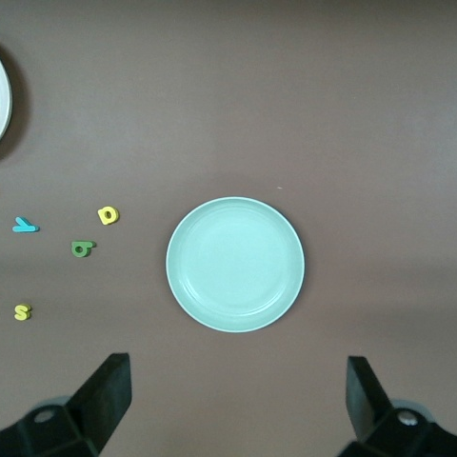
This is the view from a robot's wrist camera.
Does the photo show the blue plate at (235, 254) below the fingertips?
no
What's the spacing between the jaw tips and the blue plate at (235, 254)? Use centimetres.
38 cm
